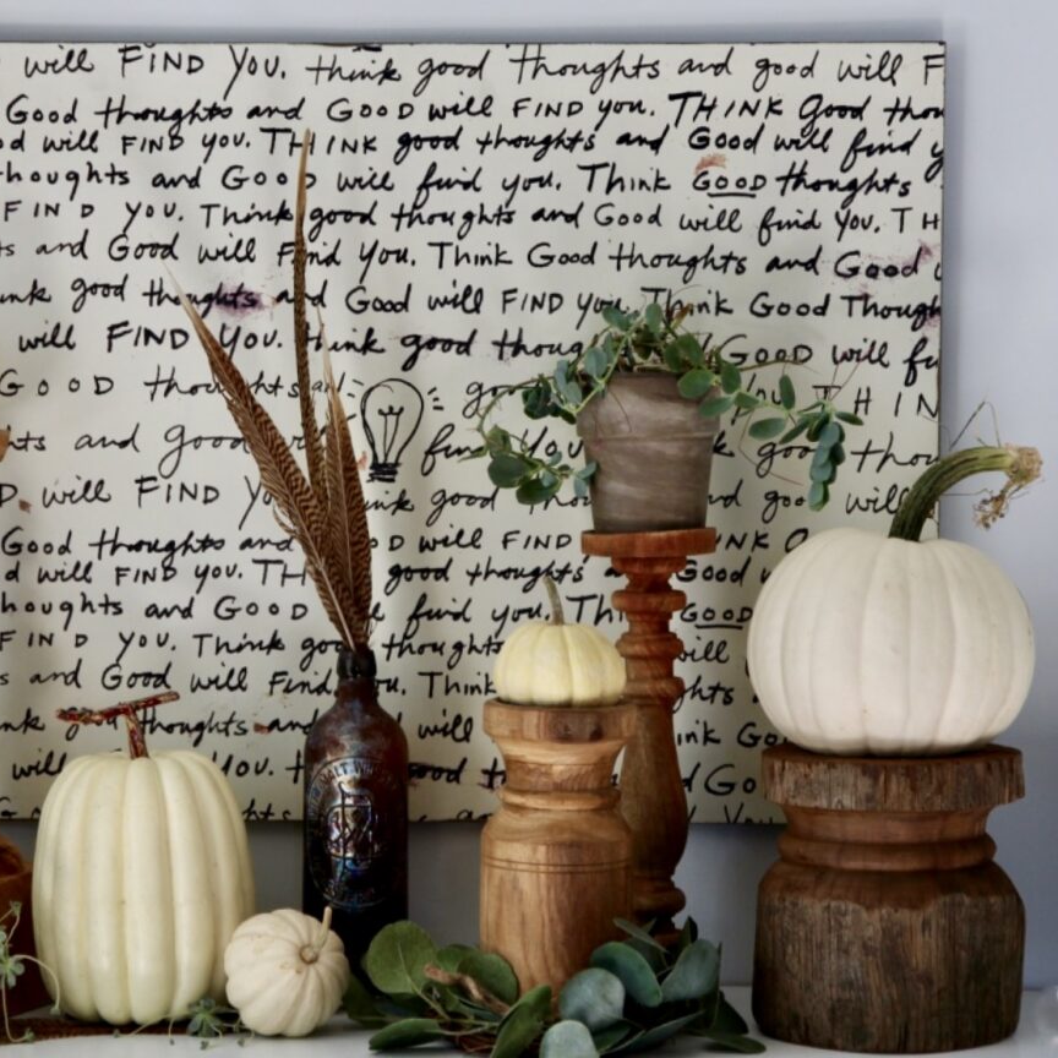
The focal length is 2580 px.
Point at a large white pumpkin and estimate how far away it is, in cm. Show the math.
Pixel: (889, 647)
Endpoints: (748, 637), (1035, 654)
Apparent size = √((1035 − 748)² + (654 − 637)²) = 288 px
Actual size ≈ 18.9 cm
Depth = focal length × actual size ÷ apparent size = 2580 × 18.9 ÷ 288 = 169.3 cm
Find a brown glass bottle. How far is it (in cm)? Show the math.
Pixel: (358, 810)
Endpoints: (355, 652), (358, 963)
Apparent size = √((358 − 355)² + (963 − 652)²) = 311 px
Actual size ≈ 21.9 cm
Depth = focal length × actual size ÷ apparent size = 2580 × 21.9 ÷ 311 = 181.7 cm
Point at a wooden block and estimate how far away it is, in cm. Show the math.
Pixel: (889, 904)
Endpoints: (884, 1052), (894, 758)
Apparent size = √((894 − 884)² + (1052 − 758)²) = 294 px
Actual size ≈ 19.3 cm
Depth = focal length × actual size ÷ apparent size = 2580 × 19.3 ÷ 294 = 169.4 cm
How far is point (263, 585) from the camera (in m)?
1.935
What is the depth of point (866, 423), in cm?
191.9
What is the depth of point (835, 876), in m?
1.712
